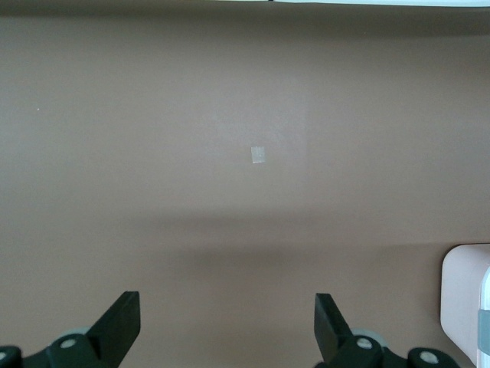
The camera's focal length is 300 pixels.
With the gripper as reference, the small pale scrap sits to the right.
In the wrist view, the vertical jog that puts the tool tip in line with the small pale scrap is 9.4 centimeters up.
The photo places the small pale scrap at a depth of 54.7 centimeters.
